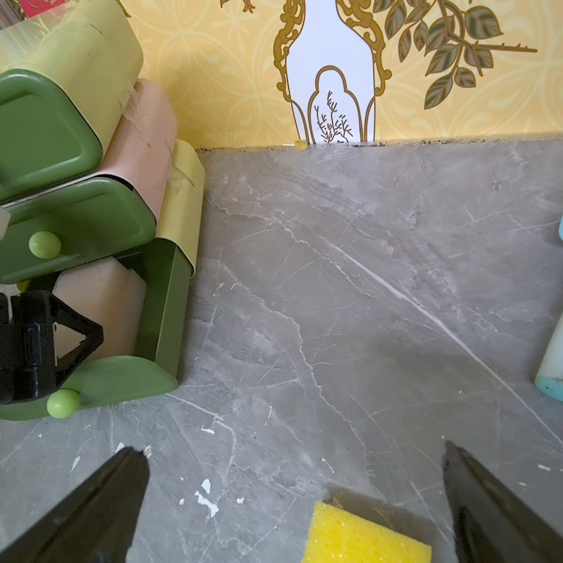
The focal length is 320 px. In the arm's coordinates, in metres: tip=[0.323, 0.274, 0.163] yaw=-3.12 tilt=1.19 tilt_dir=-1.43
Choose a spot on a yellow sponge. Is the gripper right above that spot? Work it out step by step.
Yellow sponge: at (345, 538)
Spot straight below the gripper: (346, 522)
Offset right in the picture: about -0.002 m
Offset up in the picture: about -0.008 m
Picture right, in the arm's axes = (cos(yaw), sin(yaw)) = (cos(-3.12), sin(-3.12)) = (-1.000, -0.022)
Picture up, in the arm's axes = (-sin(yaw), cos(yaw)) = (0.022, -1.000)
Move = offset right * picture right + offset up * picture up = -0.002 * (-1.000, -0.022) + (-0.008) * (0.022, -1.000) = (0.002, 0.008) m
Goal = tip + move = (0.323, 0.274) + (0.002, 0.008) = (0.325, 0.282) m
Distance to move = sqrt(0.002^2 + 0.008^2) = 0.008 m
Lined up (within 0.02 m)? 0.008 < 0.02, so yes
